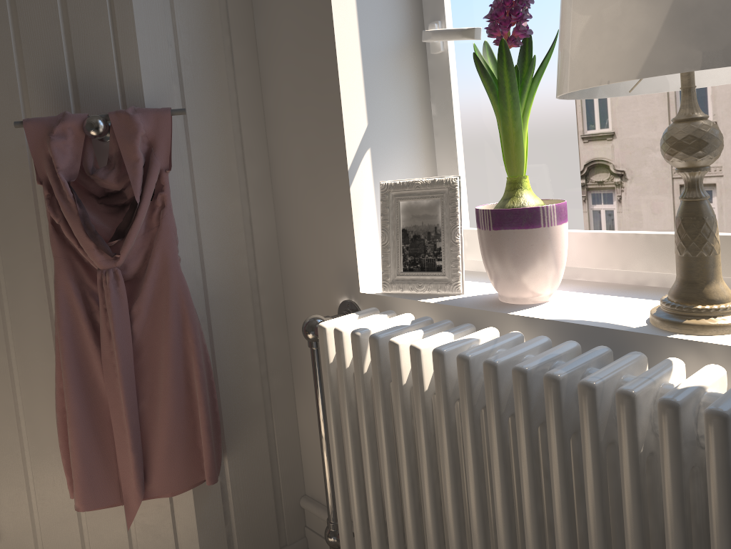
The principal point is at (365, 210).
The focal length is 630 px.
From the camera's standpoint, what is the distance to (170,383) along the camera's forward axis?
4.30 feet

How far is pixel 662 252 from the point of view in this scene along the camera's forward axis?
1062 mm

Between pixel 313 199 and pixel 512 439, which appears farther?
pixel 313 199

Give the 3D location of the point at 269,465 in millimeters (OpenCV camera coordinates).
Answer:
(-228, 604, 1495)

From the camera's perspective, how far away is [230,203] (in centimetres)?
143

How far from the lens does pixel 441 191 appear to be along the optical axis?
122cm

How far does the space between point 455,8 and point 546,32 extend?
0.78ft

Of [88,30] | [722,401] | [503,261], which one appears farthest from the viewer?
[88,30]

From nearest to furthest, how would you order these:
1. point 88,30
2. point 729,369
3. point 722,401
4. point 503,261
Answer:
point 722,401 → point 729,369 → point 503,261 → point 88,30

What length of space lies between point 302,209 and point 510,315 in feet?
1.90

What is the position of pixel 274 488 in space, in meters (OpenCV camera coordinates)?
(-0.22, 0.66, 1.51)

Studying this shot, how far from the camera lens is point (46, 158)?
1253 mm

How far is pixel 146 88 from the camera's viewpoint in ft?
4.28

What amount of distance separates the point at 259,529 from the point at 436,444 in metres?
0.70

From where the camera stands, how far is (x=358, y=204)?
4.26 ft

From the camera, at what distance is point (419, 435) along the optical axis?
97 cm

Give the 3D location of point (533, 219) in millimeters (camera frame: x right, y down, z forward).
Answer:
(274, 14, 1027)

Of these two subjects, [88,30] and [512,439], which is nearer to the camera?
[512,439]

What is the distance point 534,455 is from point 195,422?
0.80m

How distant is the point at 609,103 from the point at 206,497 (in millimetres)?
1165

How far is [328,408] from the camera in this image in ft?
3.77

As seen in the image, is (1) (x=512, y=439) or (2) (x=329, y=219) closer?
(1) (x=512, y=439)

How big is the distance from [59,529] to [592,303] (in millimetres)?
1242
